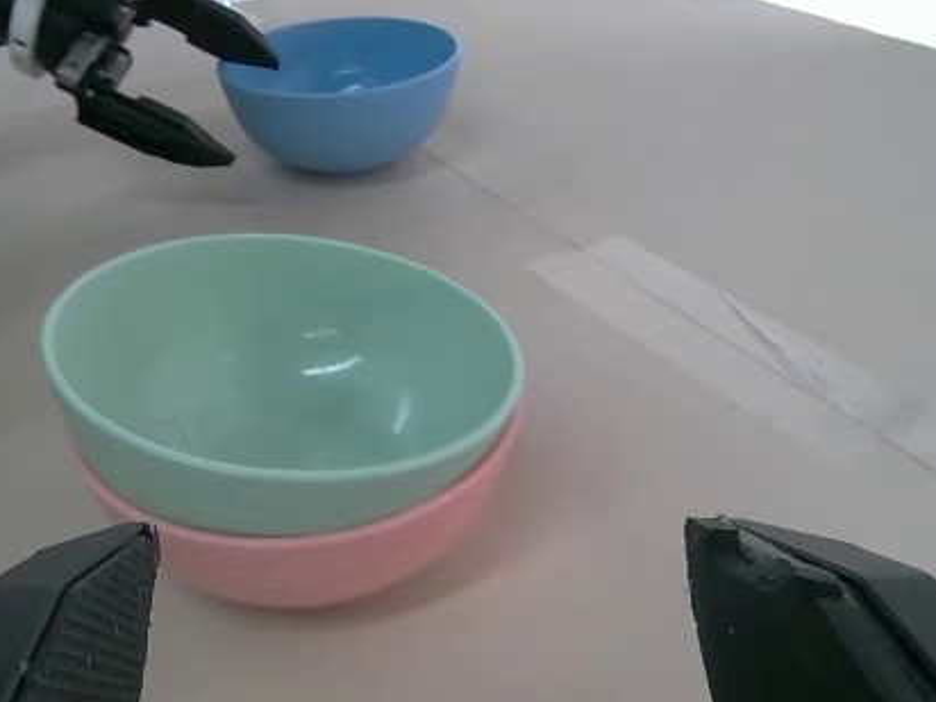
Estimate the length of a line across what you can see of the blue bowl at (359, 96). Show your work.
Real span ~ 11.6 cm
Endpoints: (228, 96), (448, 96)
Span in pixels = 448 - 228 = 220 px
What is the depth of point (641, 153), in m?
0.53
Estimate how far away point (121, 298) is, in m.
0.29
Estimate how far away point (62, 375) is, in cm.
24.9
